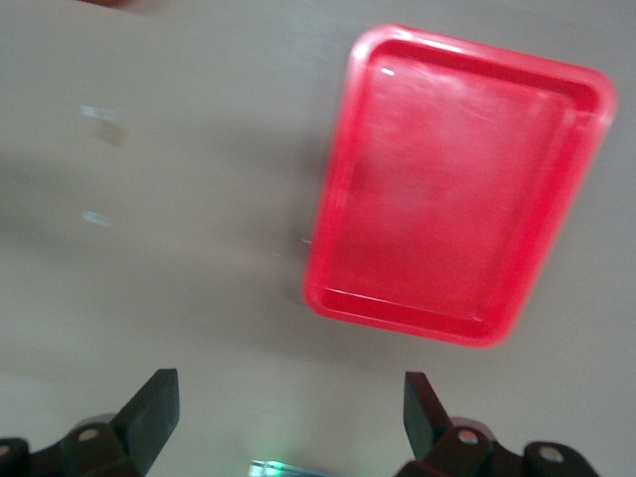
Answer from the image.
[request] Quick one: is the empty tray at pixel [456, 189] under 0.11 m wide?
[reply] No.
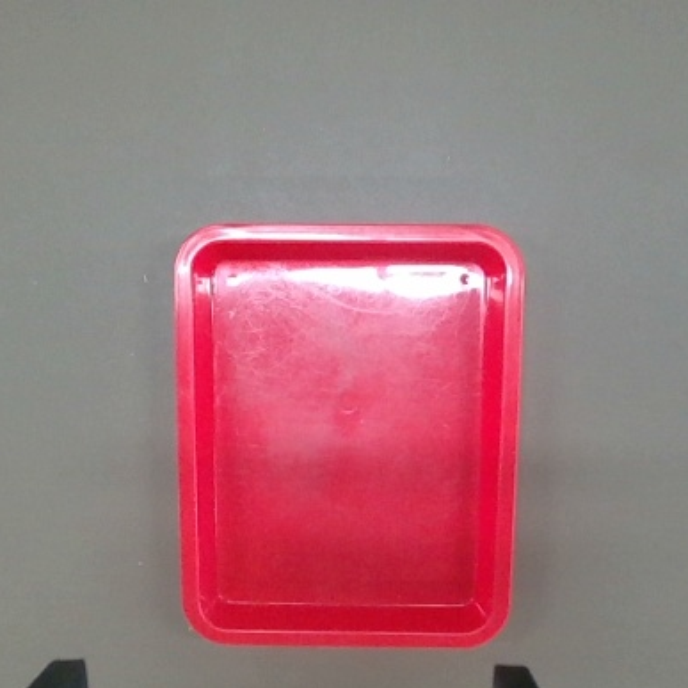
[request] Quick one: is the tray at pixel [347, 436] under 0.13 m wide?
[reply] No.
